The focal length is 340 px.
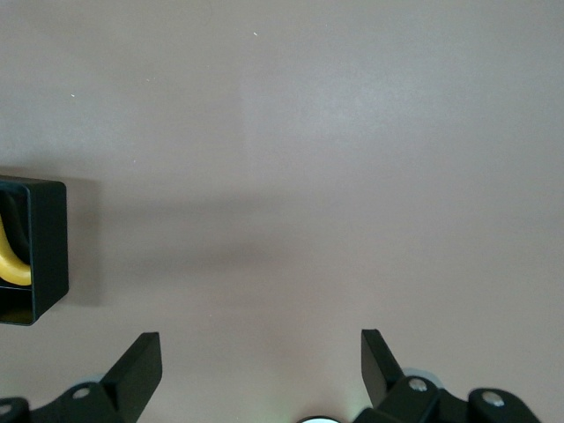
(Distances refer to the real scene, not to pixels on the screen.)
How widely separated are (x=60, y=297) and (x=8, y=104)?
0.359 m

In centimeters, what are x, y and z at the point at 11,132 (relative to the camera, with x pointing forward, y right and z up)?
(60.9, -49.3, 14.5)

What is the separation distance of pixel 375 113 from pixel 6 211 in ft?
2.239

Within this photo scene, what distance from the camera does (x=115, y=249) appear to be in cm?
64.7

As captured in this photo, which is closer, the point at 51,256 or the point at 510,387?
the point at 51,256

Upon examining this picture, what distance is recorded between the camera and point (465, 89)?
1.859 ft

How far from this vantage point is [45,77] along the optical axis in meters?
0.588

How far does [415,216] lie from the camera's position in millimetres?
612

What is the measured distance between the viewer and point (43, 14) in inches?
22.39

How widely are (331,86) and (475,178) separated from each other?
0.298 meters

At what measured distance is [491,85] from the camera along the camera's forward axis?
56.4 cm

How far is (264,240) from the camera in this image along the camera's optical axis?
63.1cm

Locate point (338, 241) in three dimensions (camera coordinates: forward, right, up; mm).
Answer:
(626, 100, -52)

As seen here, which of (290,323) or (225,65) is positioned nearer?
(225,65)

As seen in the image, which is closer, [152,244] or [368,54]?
[368,54]

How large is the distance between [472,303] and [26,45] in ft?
3.022

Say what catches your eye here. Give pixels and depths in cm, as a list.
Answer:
- box [48, 256]: 58.0 cm

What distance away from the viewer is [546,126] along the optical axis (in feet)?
1.878
